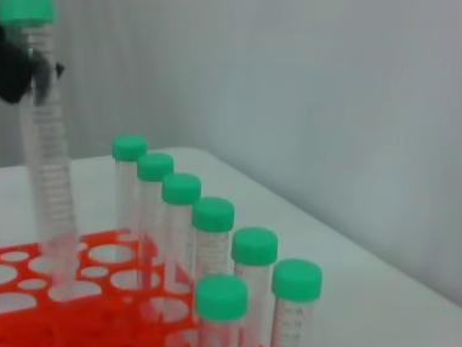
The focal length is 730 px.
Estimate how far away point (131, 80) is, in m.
0.925
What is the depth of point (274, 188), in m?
0.745
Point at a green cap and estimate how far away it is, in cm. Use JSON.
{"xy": [220, 293], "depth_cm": 30.3}
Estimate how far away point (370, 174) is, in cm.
63.0
